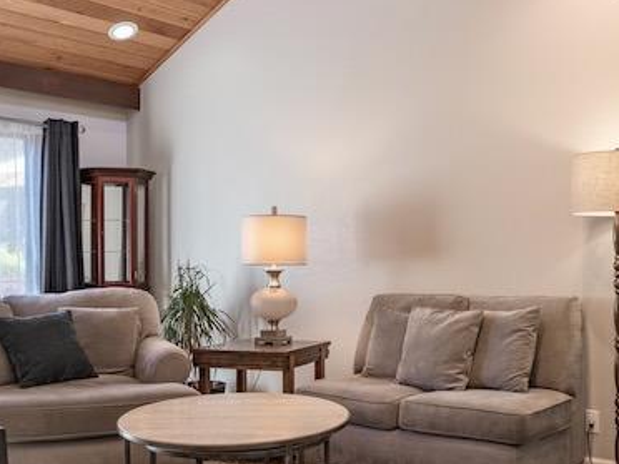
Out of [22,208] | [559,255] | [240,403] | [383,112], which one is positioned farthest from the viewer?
[22,208]

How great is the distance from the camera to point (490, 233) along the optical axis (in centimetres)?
421

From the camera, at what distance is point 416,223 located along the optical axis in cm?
452

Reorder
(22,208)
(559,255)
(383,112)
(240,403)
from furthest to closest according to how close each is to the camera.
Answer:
(22,208), (383,112), (559,255), (240,403)

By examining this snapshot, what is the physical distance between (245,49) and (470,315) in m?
2.63

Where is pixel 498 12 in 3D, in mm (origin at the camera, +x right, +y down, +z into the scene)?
(993, -1157, 4188)

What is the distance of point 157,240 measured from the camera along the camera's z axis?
6135 millimetres

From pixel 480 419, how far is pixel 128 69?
3926 mm

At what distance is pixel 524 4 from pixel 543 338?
5.63 ft

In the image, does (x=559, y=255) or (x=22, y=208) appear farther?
(x=22, y=208)

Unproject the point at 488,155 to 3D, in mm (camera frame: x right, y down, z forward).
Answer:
(949, -407, 4224)

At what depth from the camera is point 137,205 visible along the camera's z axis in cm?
590

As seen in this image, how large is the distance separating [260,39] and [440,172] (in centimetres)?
174

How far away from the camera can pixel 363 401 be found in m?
3.76

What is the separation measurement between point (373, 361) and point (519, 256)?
0.94 meters

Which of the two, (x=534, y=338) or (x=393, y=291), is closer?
(x=534, y=338)

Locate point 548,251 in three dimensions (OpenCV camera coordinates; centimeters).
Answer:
(121, 10, 400)

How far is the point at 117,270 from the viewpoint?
231 inches

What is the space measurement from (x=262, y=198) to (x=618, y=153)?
8.52 ft

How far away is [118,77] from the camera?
20.0 feet

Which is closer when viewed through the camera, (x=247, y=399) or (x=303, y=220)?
(x=247, y=399)

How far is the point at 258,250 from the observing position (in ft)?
14.6

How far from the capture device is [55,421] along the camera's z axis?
3.66 meters
